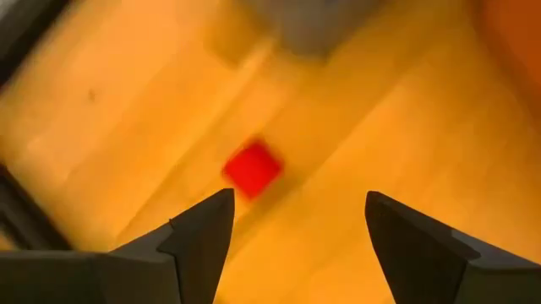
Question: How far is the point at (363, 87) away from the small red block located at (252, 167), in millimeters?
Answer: Roughly 106 mm in a straight line.

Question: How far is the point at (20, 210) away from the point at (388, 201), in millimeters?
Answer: Roughly 297 mm in a straight line.

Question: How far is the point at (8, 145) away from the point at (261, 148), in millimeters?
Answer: Roughly 240 mm in a straight line.

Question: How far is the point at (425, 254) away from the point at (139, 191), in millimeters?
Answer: Roughly 223 mm in a straight line.

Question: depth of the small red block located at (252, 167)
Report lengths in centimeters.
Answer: It's 20.5 cm away.

